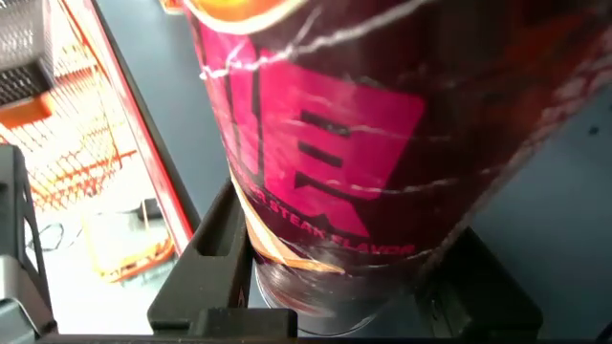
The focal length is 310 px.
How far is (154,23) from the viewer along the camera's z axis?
48.2 cm

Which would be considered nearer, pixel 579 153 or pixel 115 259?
pixel 579 153

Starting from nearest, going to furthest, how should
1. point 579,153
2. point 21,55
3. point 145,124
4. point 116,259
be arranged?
1. point 579,153
2. point 145,124
3. point 21,55
4. point 116,259

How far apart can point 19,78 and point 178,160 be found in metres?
0.46

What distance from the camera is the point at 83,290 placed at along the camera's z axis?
106.7 cm

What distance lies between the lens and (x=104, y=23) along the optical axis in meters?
0.50

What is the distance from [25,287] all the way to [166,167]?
0.19 metres

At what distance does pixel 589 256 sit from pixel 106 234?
52.28 inches

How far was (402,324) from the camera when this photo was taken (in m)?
0.17

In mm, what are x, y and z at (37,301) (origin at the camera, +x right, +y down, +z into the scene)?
(-271, 130, 310)

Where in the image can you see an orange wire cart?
(57, 143)

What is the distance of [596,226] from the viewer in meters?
0.22

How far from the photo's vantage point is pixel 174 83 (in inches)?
14.55

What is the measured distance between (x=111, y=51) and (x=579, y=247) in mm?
534

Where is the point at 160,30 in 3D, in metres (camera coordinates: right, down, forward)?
(-0.222, -0.213, 0.465)

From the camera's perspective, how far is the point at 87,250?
3.696ft

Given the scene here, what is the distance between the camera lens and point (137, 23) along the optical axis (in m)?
0.49

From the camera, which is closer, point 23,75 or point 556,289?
point 556,289
